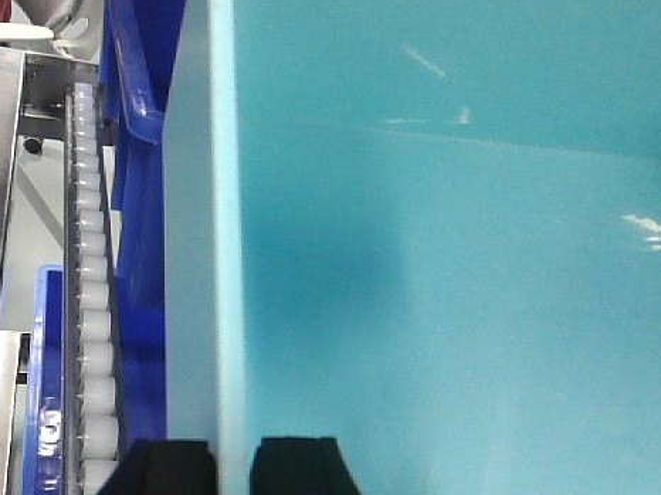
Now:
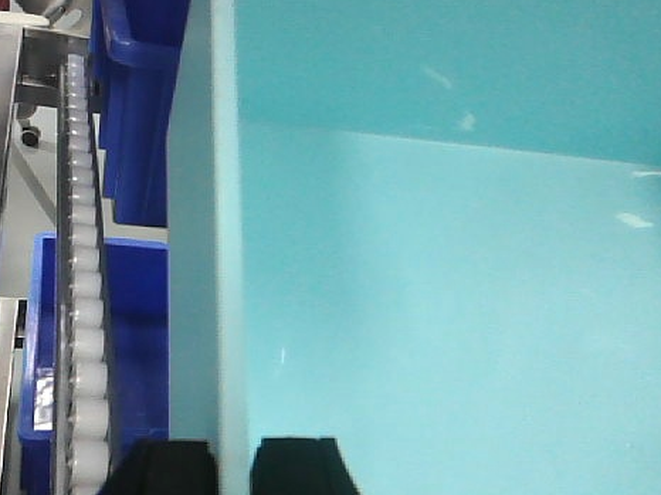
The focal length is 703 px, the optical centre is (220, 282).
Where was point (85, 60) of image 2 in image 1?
[94, 89]
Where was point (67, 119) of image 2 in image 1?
[75, 163]
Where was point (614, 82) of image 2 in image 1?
out of view
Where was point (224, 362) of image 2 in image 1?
moved
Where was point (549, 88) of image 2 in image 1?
out of view
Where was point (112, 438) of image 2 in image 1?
out of view
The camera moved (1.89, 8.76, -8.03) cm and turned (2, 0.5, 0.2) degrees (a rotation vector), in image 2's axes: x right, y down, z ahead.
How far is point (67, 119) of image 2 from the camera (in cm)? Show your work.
Match in image 1: (75, 163)
Lens distortion: small
Without the rotation = (75, 163) rotated by (-2, -0.5, -0.2) degrees = (69, 188)
Parallax in y = 188 − 119 = 69 px
Pixels from centre = 188 − 282 = -94 px
Depth = (focal length × move down − pixels from centre × move ahead) ÷ parallax = (703 × 8.76 − (-94) × (-8.03)) ÷ 69 = (6158.28 − 754.82) ÷ 69 = 5403.46 ÷ 69 = 78.3 cm
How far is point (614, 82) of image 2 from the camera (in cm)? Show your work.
Match in image 1: out of view, so can't triangulate
Depth ≈ 23.6 cm
